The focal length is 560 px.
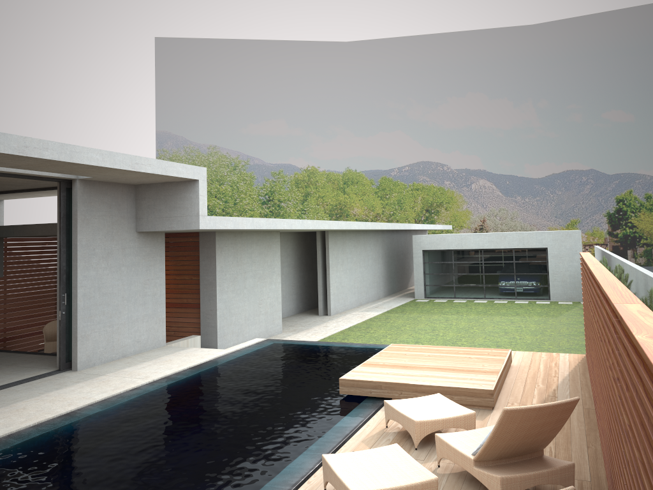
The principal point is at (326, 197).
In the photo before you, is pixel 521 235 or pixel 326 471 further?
pixel 521 235

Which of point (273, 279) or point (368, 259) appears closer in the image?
point (273, 279)

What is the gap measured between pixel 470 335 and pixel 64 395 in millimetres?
10546

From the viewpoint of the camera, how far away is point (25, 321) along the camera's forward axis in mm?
14554

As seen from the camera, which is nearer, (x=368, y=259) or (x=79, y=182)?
(x=79, y=182)

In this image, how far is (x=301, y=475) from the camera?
201 inches

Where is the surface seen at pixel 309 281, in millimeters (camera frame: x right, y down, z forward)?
(-653, 3221, 21784)

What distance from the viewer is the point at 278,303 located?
53.3 feet

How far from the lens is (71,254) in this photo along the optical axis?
9806 mm

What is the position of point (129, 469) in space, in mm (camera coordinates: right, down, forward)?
(-1878, 2583, 5363)

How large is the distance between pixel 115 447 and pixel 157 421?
853mm

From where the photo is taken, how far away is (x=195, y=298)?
14.0 metres

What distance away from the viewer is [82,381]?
879 cm

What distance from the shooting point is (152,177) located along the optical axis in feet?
32.6

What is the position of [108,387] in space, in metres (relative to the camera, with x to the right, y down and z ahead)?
(-3.25, 2.83, 8.40)

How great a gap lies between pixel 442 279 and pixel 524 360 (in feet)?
49.8

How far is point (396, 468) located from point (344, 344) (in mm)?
6696

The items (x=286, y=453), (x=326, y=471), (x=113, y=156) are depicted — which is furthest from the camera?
(x=113, y=156)

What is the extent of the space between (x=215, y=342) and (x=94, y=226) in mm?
4665

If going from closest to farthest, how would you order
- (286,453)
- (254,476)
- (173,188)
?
(254,476), (286,453), (173,188)

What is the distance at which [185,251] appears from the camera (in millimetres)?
14768

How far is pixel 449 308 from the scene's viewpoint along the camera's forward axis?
21.1 m

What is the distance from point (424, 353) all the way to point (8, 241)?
11.0 meters
